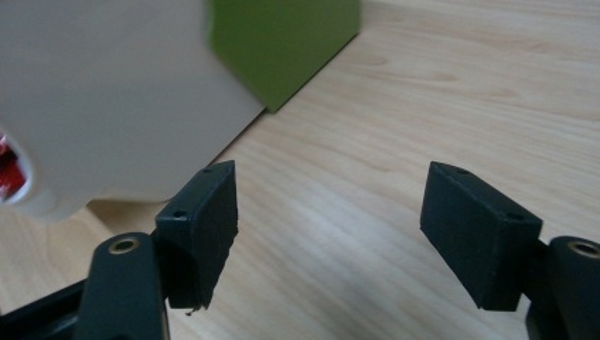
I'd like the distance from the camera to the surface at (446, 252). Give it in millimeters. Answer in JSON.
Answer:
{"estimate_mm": 87}
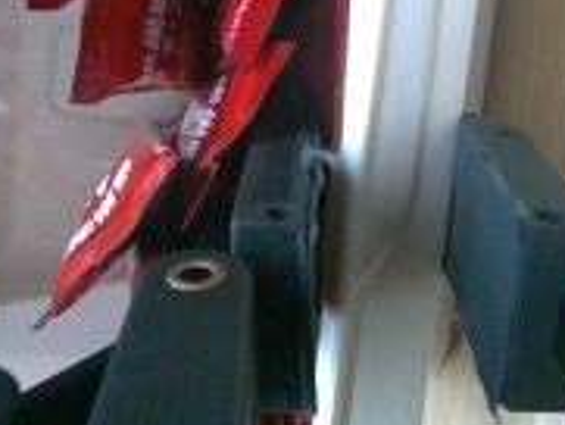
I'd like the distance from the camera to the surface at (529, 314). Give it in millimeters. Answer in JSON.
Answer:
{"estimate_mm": 74}
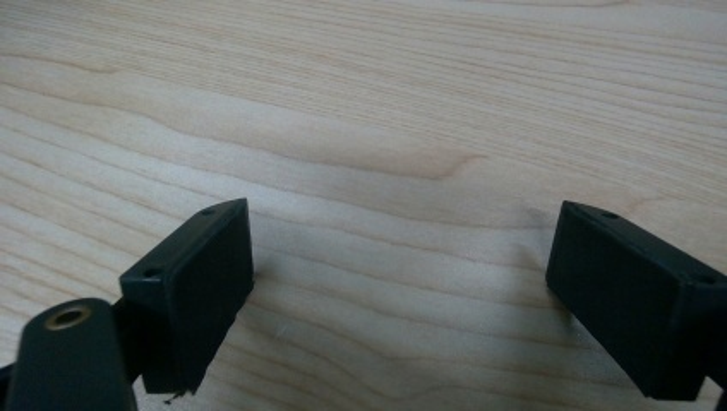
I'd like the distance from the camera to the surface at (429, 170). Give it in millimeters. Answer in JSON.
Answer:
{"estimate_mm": 118}
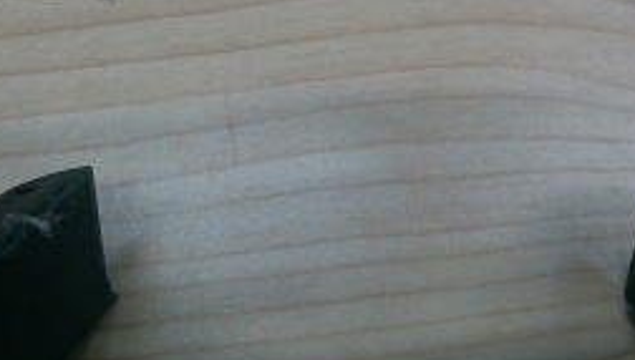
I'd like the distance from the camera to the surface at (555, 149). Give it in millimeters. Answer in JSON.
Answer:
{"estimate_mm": 111}
